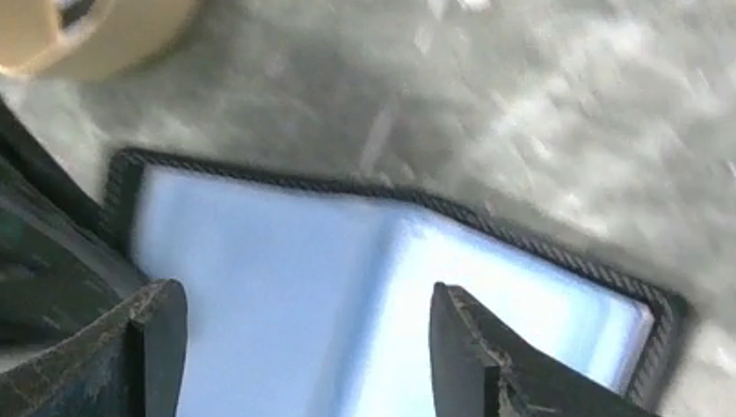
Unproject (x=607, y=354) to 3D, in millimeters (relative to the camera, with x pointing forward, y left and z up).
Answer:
(189, -56, -34)

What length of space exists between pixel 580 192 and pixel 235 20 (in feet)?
0.454

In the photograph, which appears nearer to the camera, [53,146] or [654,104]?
[654,104]

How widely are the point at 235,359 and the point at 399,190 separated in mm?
65

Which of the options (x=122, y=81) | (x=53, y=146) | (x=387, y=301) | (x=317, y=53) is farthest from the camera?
(x=53, y=146)

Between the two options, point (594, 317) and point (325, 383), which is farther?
point (325, 383)

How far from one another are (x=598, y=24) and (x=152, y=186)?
0.392ft

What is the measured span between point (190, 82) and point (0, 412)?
0.220 meters

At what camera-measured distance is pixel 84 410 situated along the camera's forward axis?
0.091m

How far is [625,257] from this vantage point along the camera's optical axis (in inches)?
7.90

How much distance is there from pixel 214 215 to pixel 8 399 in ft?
0.367

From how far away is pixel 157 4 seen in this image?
27.1 cm

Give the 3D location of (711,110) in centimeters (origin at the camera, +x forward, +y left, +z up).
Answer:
(18.8, -8.0, 2.3)

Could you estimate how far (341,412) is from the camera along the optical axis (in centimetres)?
22.9

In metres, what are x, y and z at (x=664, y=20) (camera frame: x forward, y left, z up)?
(0.193, -0.071, 0.045)

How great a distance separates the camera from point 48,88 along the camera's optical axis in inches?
13.66

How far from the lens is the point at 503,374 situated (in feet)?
0.316

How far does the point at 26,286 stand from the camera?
0.193 metres

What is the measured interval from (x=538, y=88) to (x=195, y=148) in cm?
13.6

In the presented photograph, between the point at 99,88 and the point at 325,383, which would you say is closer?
the point at 325,383

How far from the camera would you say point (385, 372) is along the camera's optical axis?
0.221 metres

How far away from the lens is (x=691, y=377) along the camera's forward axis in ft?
0.633

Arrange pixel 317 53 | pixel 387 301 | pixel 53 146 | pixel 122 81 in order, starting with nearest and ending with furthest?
pixel 387 301
pixel 317 53
pixel 122 81
pixel 53 146
